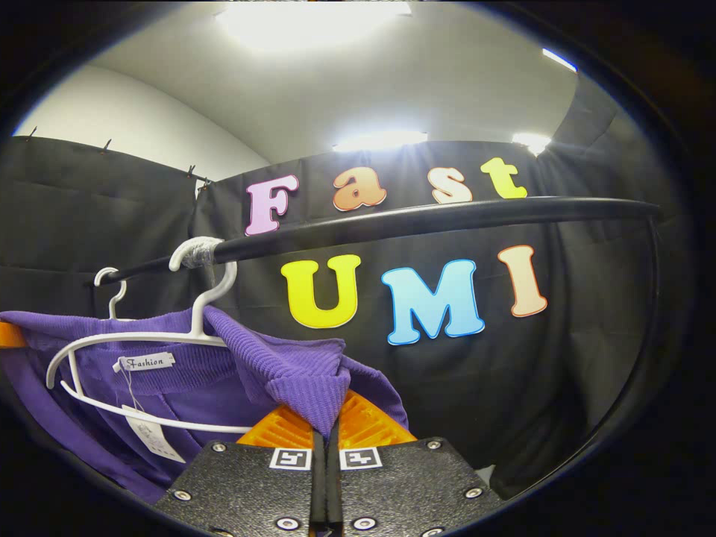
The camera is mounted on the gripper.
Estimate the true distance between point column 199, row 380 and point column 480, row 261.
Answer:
89.9 cm
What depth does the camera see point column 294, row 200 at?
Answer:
100.7 cm
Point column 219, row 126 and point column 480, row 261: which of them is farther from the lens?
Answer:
point column 219, row 126
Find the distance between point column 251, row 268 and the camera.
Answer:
96.1 cm
